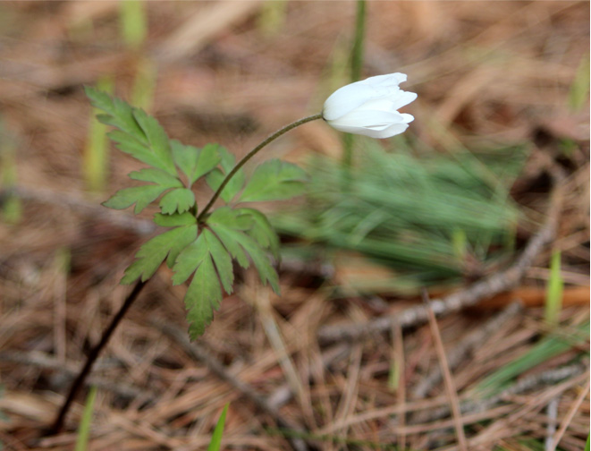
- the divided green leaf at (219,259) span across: 1.0 in
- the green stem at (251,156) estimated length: 1.3 in
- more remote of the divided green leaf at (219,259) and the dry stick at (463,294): The dry stick
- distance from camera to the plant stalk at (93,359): 7.5 in
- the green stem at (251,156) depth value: 6.5 in
